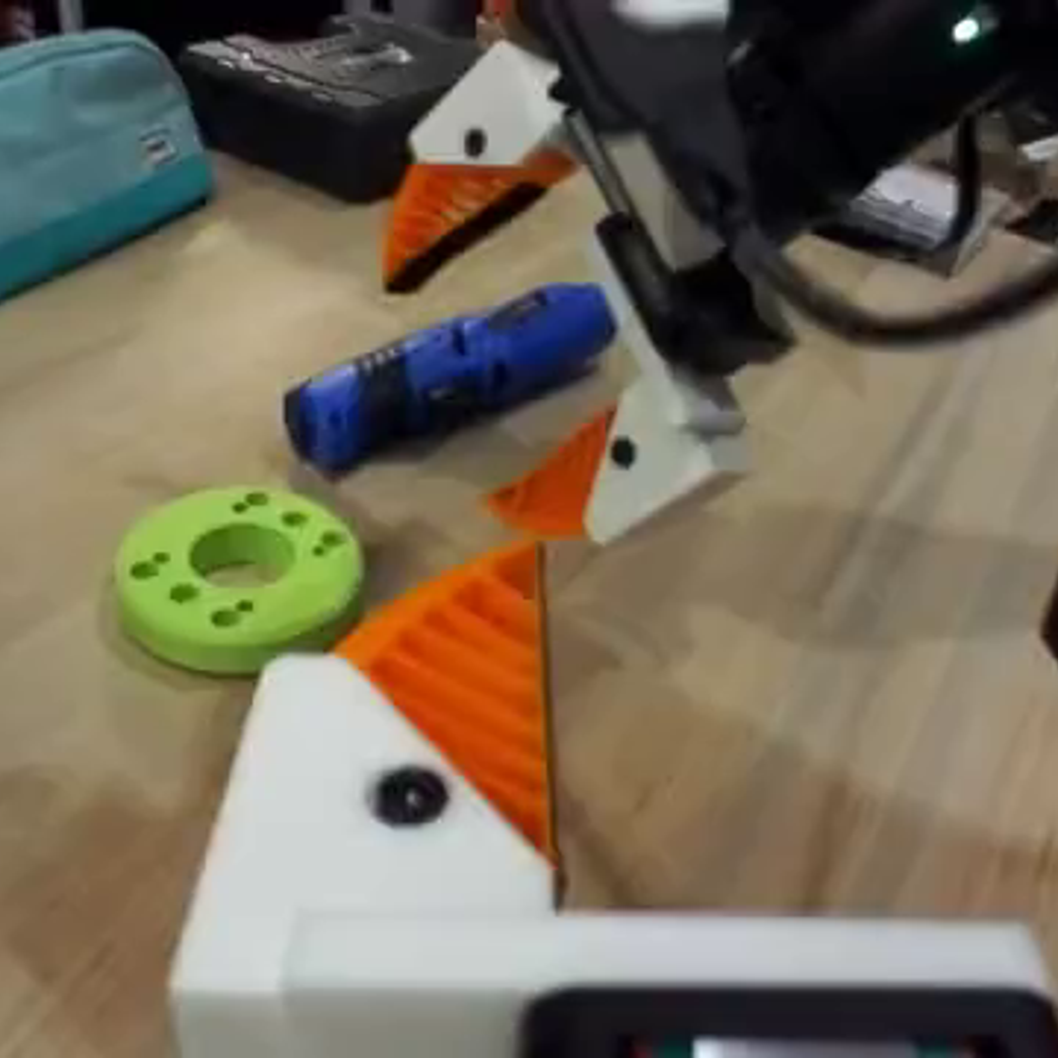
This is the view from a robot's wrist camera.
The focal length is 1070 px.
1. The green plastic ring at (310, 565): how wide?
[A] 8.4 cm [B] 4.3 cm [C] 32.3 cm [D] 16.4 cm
[A]
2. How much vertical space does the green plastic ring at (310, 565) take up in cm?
2.1 cm
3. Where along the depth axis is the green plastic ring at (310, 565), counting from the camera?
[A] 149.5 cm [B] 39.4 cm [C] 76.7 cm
[B]
